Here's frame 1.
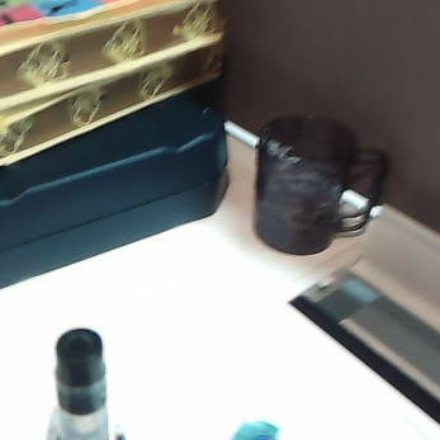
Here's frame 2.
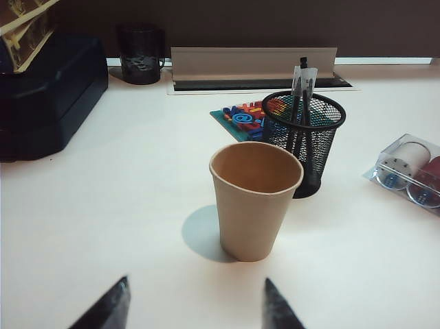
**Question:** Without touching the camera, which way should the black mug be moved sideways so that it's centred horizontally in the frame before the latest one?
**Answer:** left

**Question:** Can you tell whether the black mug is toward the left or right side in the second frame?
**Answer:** left

